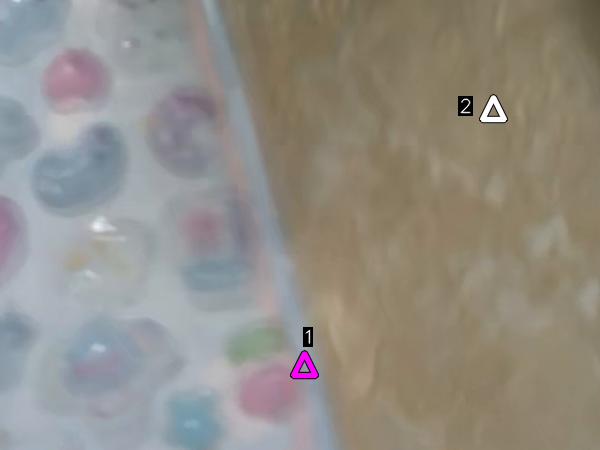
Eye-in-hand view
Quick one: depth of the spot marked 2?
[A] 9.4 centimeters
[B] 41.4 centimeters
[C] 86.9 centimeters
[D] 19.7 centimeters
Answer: A
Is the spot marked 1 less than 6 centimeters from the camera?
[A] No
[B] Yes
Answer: A
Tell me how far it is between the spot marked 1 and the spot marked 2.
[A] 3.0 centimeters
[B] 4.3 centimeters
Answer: B
